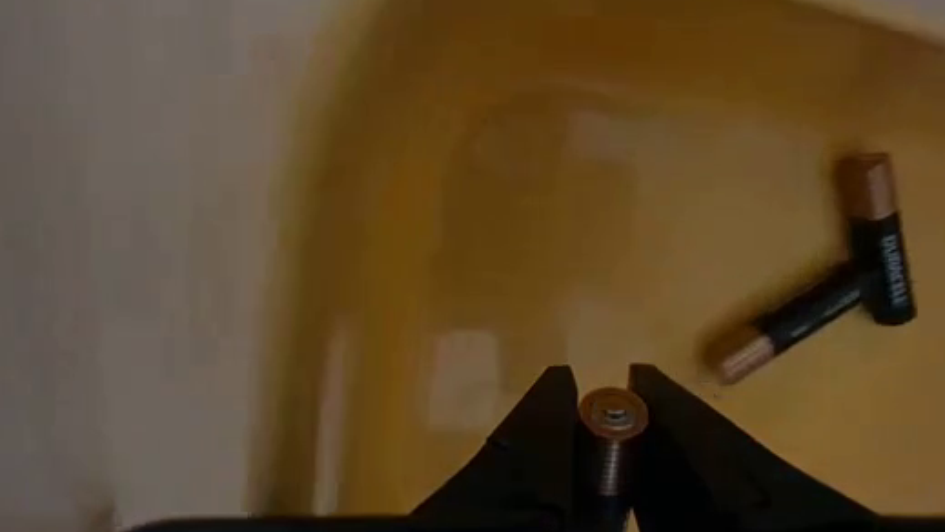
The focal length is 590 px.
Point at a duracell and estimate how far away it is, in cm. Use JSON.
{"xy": [863, 170], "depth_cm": 13.6}
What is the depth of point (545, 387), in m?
0.093
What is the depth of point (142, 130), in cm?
10.2
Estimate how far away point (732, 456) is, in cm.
6.9
